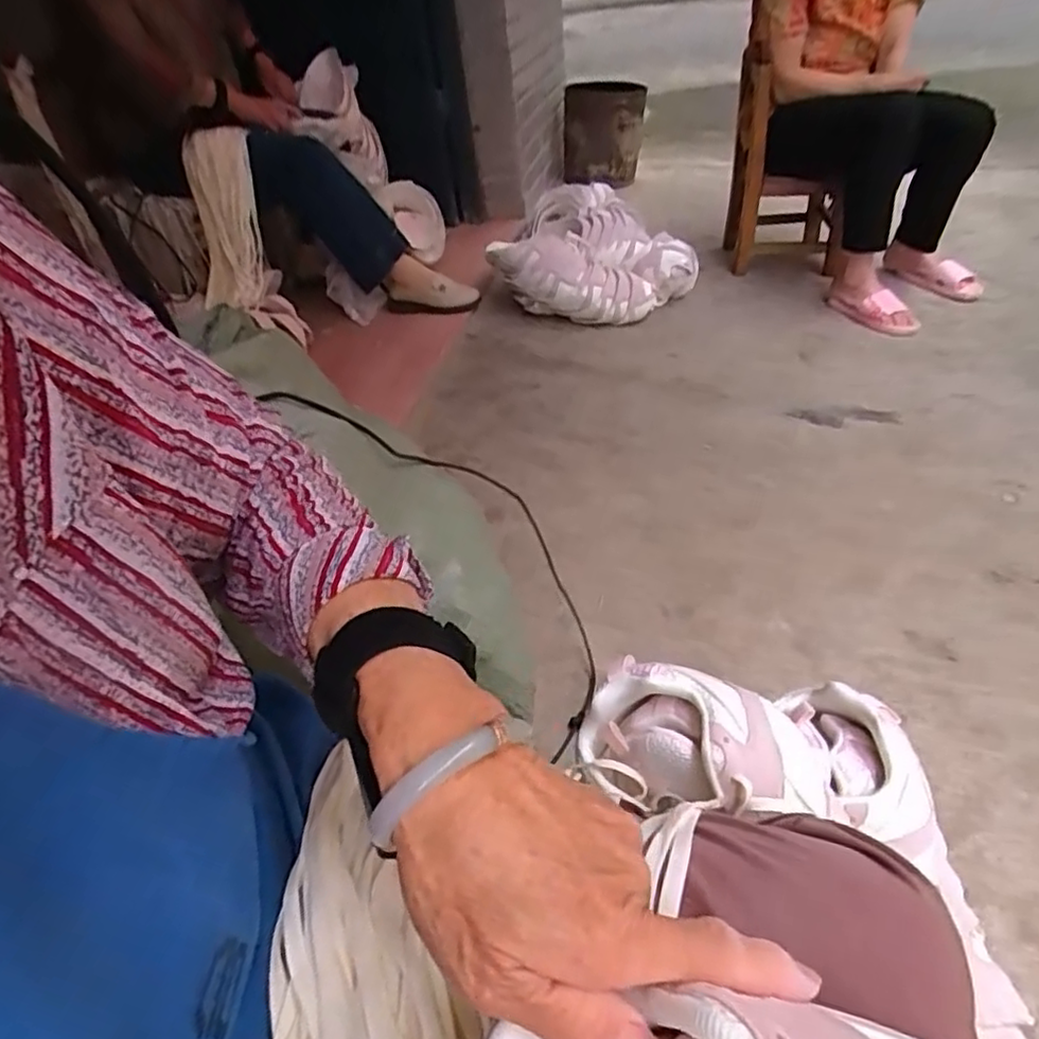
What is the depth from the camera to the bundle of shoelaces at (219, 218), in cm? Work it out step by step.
Opposite edges: (211, 128), (239, 308)
Physical size parallel to the image plane ≈ 41.4 cm
Size in pixels = √((239 − 211)² + (308 − 128)²) = 182 px
Focal length ≈ 680 px
Distance from the camera = focal length × physical size ÷ size in pixels = 680 × 41.4 ÷ 182 = 154.7 cm
